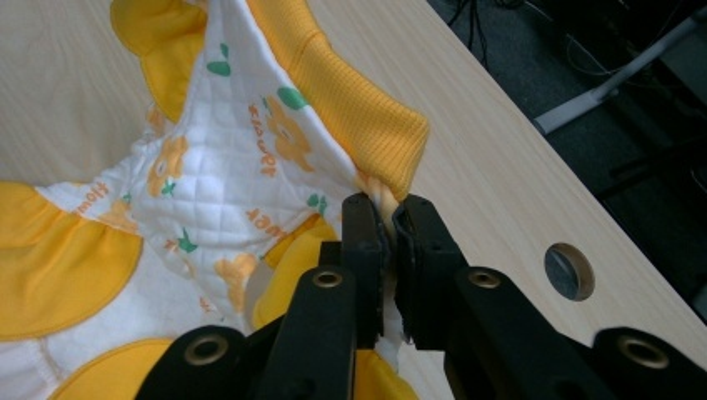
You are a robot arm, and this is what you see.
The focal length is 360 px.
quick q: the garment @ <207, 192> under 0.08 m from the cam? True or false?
False.
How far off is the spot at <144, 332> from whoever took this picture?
0.207 m.
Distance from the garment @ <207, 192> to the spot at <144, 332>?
0.124 m.
